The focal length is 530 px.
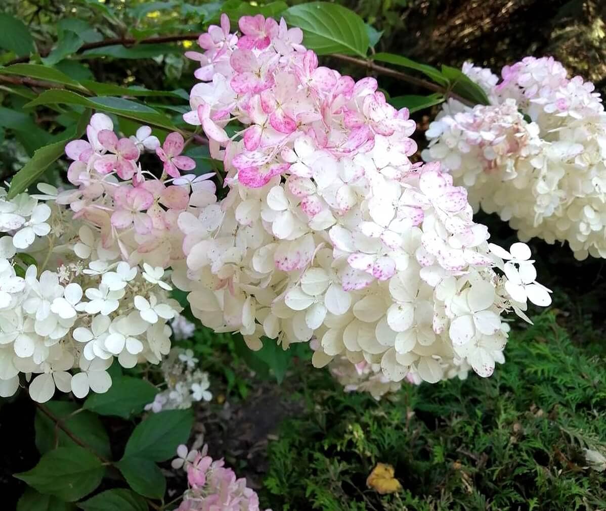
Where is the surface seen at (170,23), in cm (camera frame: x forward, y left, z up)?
(105, 26, 46)

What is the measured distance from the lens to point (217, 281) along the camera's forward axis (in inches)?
17.4

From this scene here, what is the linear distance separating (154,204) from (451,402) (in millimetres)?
838

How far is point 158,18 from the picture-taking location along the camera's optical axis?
68.3 inches

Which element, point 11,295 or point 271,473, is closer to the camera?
point 11,295

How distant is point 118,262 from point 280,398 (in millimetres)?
1640

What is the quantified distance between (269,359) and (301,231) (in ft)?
1.69

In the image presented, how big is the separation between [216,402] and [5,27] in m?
1.43

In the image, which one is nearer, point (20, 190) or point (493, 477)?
point (20, 190)

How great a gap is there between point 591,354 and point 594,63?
122cm

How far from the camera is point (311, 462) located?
3.56 ft

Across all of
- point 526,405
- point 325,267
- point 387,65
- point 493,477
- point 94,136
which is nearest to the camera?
point 325,267

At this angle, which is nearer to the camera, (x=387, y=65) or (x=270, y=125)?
(x=270, y=125)

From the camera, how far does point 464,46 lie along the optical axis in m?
2.41

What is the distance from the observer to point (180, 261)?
50 cm

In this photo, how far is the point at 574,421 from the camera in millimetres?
913

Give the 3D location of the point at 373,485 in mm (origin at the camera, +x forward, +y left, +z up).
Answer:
(925, -122, -398)

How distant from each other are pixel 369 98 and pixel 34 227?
325mm

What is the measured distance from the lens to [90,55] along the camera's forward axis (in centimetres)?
86

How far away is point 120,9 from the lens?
3.50 feet

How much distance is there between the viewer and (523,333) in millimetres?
1396

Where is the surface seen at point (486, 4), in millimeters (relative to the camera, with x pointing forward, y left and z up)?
(2346, -806, 1102)

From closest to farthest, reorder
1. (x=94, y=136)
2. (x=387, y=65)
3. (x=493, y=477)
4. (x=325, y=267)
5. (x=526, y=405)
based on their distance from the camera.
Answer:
(x=325, y=267) → (x=94, y=136) → (x=493, y=477) → (x=526, y=405) → (x=387, y=65)
